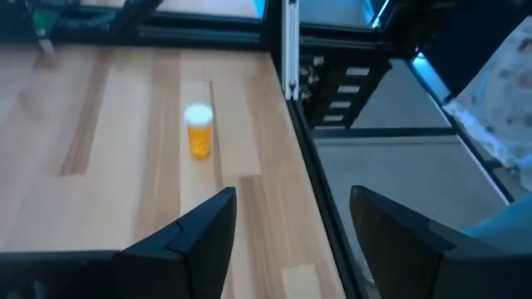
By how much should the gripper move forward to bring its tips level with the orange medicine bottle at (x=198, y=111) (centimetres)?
16.2

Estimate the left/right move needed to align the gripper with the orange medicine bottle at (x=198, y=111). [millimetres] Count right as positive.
-79

